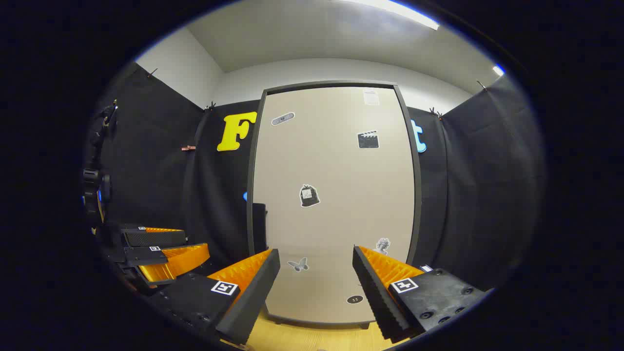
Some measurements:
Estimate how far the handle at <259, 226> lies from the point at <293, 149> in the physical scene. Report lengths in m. around 0.218 m
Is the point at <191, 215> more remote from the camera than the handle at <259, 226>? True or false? true
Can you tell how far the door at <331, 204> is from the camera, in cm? around 31.1 cm
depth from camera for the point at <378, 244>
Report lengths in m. around 0.272 m
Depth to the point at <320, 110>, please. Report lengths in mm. around 355 mm
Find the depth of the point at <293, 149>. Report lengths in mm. around 351 mm
